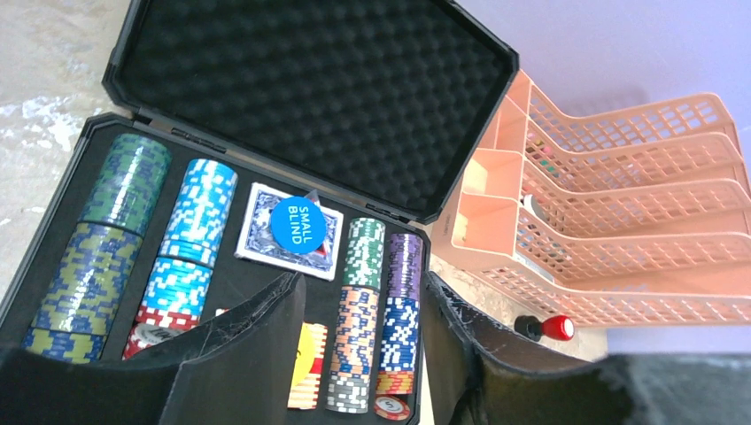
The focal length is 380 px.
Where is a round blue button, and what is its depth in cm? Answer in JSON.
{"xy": [297, 225], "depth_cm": 31.8}
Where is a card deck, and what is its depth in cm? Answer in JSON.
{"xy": [266, 232], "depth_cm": 31.2}
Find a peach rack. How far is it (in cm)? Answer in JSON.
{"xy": [621, 178], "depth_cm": 62.4}
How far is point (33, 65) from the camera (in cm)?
29.8
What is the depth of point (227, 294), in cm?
29.3
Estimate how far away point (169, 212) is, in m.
0.284
